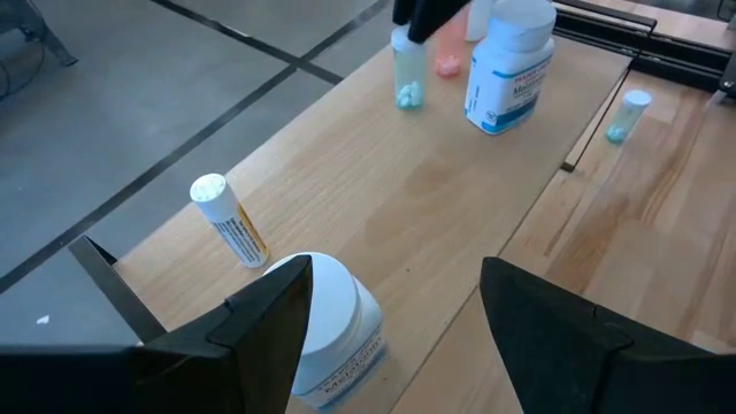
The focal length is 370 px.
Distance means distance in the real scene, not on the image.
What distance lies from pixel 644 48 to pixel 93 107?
8.018 ft

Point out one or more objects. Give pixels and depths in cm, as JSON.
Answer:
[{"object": "thin yellow-labelled vial", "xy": [230, 221], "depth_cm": 19.5}, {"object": "white blue-labelled bottle", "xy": [334, 334], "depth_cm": 12.5}]

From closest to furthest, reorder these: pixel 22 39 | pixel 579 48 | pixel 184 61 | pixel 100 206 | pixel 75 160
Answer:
pixel 579 48 → pixel 100 206 → pixel 75 160 → pixel 184 61 → pixel 22 39

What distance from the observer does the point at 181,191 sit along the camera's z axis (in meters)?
1.606

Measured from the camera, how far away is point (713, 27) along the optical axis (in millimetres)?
567

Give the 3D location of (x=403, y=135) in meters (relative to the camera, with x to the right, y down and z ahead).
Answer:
(0.025, -0.059, 0.292)

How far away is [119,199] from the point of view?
1.609 metres

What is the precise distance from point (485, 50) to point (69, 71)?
286.8 cm

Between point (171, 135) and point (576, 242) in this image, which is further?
point (171, 135)

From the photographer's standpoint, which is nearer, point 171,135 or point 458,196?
point 458,196

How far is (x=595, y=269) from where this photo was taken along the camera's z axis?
369mm

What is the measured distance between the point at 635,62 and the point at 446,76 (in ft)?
1.262

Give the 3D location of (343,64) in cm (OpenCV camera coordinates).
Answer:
(-15.0, -79.9, 204.3)

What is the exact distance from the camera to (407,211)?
0.251 meters

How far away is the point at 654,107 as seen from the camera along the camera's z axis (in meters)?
0.489

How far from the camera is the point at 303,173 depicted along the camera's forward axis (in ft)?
0.914

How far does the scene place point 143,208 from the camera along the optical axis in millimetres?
1568

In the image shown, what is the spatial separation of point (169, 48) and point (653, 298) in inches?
106.81
